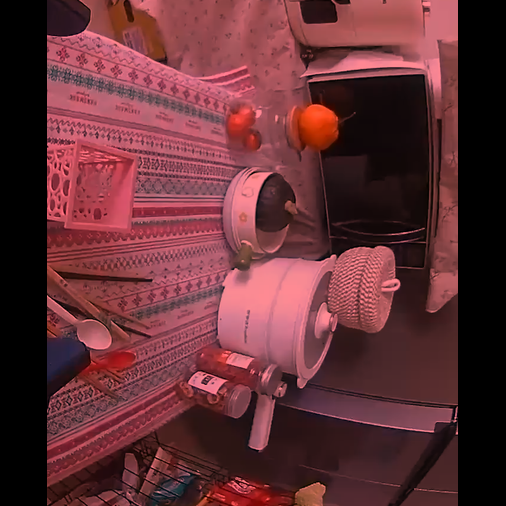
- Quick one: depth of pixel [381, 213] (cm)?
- Approx. 79.6 cm.
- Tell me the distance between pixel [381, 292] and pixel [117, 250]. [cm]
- Approx. 49.6 cm.
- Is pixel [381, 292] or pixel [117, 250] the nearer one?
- Pixel [117, 250].
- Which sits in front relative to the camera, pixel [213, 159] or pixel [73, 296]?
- Pixel [73, 296].
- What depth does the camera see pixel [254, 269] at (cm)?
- Approx. 68.9 cm.
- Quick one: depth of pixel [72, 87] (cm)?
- Approx. 34.7 cm.
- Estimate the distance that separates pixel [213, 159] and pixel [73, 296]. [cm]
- Approx. 35.0 cm.
